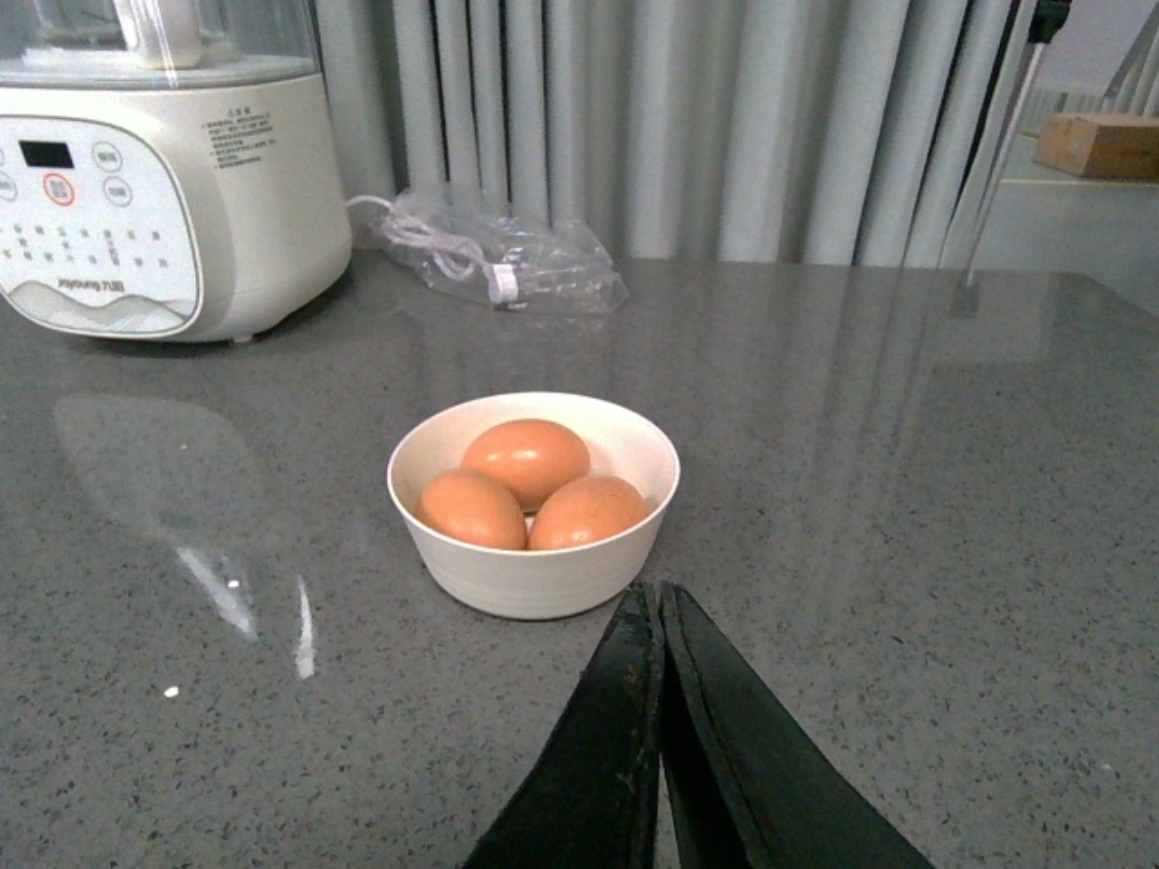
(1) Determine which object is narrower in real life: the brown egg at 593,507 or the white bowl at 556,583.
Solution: the brown egg
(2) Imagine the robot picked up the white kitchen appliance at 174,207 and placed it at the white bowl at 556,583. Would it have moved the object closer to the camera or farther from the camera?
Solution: closer
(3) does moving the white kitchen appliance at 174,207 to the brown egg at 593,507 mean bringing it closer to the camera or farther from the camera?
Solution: closer
